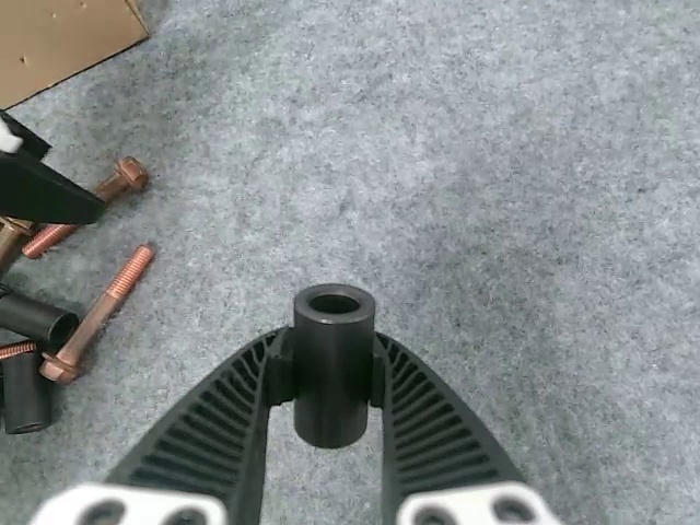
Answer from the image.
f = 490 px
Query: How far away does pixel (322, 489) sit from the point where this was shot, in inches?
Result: 8.4 in
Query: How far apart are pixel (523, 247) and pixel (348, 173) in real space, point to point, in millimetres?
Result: 97 mm
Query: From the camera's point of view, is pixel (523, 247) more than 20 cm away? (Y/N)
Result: Y
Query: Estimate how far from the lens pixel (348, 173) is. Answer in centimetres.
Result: 26.1 cm
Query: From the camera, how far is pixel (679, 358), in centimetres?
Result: 21.7 cm
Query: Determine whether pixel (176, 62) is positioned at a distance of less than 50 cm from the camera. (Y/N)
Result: Y
